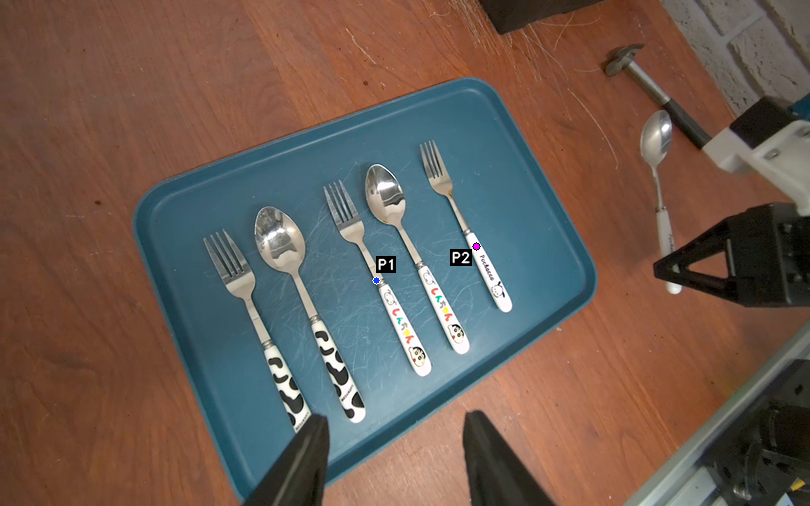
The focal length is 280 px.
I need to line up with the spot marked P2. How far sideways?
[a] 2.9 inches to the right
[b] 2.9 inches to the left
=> a
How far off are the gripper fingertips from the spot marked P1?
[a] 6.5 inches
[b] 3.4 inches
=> a
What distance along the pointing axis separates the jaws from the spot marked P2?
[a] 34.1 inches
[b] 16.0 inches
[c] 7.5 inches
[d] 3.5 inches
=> c
